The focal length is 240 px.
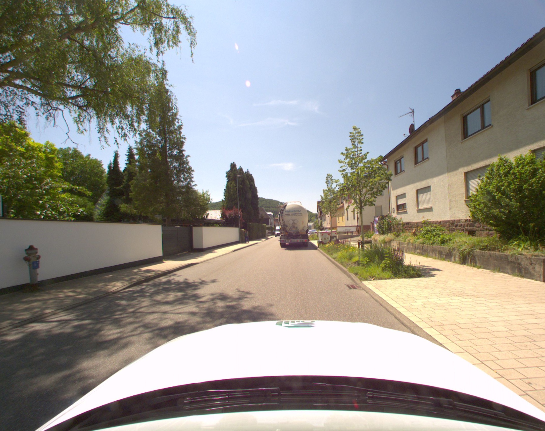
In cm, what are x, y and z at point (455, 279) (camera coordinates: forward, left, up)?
(576, -471, -162)

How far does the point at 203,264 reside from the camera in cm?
1196

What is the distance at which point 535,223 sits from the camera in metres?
6.08

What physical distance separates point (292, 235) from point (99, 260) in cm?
1518

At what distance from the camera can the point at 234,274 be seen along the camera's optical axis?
8726 mm

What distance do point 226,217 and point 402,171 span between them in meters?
20.5

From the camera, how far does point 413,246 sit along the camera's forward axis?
1099 centimetres

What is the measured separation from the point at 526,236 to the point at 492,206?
1433 millimetres

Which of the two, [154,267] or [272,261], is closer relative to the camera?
[154,267]

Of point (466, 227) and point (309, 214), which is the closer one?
point (466, 227)

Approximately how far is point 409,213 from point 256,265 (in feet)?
41.3

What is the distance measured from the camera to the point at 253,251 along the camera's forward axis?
1886 cm

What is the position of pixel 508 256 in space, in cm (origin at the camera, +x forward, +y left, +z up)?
(585, -626, -106)

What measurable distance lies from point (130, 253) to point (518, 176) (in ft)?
44.7

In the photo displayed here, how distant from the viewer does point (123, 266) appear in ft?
32.9

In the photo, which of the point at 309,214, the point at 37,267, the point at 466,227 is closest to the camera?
the point at 37,267

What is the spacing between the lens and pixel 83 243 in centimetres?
833

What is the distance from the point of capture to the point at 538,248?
5.49 meters

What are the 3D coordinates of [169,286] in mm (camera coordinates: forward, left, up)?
(7342, 3021, -2088)

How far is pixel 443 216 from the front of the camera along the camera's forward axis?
42.5ft

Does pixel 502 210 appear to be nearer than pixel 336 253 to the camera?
Yes

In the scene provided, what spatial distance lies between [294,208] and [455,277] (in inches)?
546

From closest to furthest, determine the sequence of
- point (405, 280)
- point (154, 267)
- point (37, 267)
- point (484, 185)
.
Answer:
point (405, 280), point (37, 267), point (484, 185), point (154, 267)
